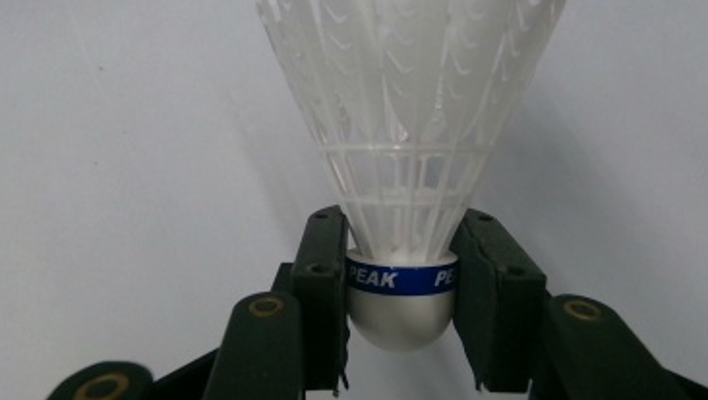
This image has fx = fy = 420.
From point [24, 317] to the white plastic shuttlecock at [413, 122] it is 6.1 inches.
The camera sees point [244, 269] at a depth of 5.7 inches.
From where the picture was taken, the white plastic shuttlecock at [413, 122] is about 2.9 inches away.
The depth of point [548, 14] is 2.8 inches.
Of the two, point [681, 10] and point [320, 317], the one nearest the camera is point [320, 317].
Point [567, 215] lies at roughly 5.8 inches from the camera.
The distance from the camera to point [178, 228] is 5.9 inches.
